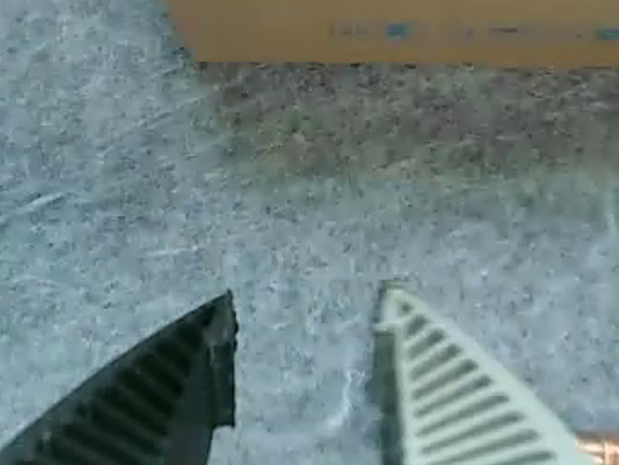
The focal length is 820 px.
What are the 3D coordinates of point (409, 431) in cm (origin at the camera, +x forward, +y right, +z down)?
(10.0, 1.2, 2.4)

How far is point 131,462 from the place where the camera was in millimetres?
95

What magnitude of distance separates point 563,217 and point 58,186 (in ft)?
0.385

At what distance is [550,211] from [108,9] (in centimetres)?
11.5

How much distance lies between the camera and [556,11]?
0.510 feet

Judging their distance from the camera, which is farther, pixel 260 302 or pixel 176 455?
pixel 260 302

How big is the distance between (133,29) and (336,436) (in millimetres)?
106

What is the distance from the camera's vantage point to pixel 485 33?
0.168 m

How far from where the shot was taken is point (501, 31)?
16.7cm

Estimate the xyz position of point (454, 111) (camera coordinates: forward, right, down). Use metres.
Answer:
(0.191, 0.034, -0.028)

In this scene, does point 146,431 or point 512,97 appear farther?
point 512,97

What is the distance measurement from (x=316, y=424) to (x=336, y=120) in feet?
0.228

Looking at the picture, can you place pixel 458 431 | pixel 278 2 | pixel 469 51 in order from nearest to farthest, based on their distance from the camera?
pixel 458 431 → pixel 278 2 → pixel 469 51

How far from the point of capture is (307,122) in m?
0.192

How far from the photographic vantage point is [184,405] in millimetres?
106

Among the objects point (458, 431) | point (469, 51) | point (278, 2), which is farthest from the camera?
point (469, 51)

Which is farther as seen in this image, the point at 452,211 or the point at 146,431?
the point at 452,211

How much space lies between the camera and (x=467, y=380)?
0.359 ft

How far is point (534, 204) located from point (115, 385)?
0.116m

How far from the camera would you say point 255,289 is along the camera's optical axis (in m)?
0.189

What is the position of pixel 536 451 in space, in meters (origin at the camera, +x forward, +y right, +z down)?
(0.097, 0.026, 0.025)

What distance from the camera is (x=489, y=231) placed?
18.9 centimetres
